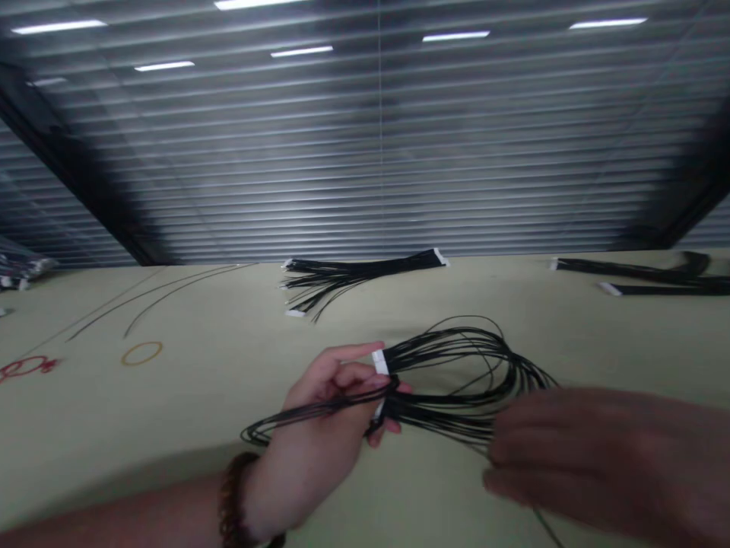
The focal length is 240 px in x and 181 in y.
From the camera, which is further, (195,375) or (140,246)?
(140,246)

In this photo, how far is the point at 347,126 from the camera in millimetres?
378

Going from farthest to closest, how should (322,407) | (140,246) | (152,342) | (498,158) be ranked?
1. (140,246)
2. (498,158)
3. (152,342)
4. (322,407)

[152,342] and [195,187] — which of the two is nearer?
[152,342]

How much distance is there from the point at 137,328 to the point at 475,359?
1.475 ft

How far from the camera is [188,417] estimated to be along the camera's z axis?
0.22 meters

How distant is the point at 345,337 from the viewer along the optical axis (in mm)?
308

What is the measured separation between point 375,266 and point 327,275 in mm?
98

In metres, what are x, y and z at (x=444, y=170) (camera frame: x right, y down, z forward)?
(0.132, -0.232, 0.422)

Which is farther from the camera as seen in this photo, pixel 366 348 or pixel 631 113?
pixel 631 113

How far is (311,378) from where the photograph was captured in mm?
168

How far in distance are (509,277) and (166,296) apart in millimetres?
598

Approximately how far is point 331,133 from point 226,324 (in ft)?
1.38

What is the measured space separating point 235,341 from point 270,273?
201 millimetres

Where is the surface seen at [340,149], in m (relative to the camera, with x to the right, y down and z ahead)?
(-0.042, -0.270, 0.398)

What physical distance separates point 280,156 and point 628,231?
2.297 ft

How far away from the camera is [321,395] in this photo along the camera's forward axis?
16.5 centimetres

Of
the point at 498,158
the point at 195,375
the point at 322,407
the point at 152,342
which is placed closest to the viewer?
the point at 322,407

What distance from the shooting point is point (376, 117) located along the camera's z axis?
1.215 ft

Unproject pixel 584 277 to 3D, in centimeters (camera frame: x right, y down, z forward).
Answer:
(35.2, 0.9, 41.5)

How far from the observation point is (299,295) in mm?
396

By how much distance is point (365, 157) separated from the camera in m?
0.41

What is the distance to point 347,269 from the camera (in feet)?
1.54
